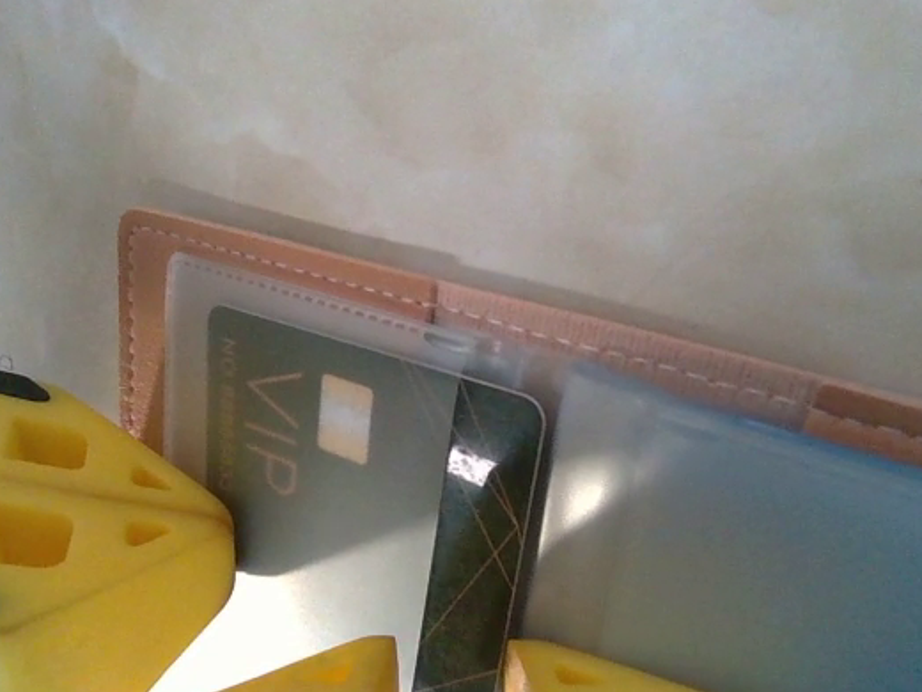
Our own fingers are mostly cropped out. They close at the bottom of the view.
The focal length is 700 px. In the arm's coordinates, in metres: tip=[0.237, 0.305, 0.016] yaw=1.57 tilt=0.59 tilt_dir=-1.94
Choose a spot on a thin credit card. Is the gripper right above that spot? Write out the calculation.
Thin credit card: at (375, 472)
Where the gripper would land: (464, 672)
Offset right in the picture ≈ -0.015 m
Offset up in the picture ≈ 0.025 m
Picture right, in the arm's axes = (cos(yaw), sin(yaw)) = (cos(1.57), sin(1.57)) = (0.001, 1.000)
Picture up, in the arm's axes = (-sin(yaw), cos(yaw)) = (-1.000, 0.001)
Move = offset right * picture right + offset up * picture up = -0.015 * (0.001, 1.000) + 0.025 * (-1.000, 0.001) = (-0.025, -0.015) m
Target = tip + move = (0.237, 0.305) + (-0.025, -0.015) = (0.212, 0.290) m
Distance to move = sqrt((-0.025)^2 + (-0.015)^2) = 0.029 m
Lined up (within 0.02 m)? 0.029 >= 0.02, so no
